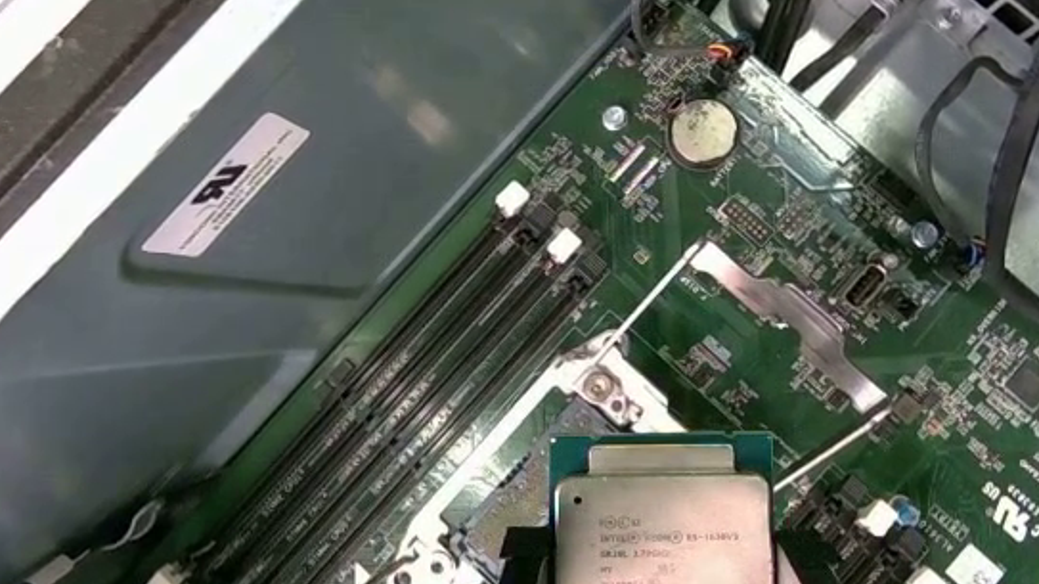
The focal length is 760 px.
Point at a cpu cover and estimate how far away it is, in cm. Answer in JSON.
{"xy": [783, 314], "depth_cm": 22.7}
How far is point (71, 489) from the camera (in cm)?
16.6
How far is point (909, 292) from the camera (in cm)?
22.8
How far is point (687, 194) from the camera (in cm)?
23.4
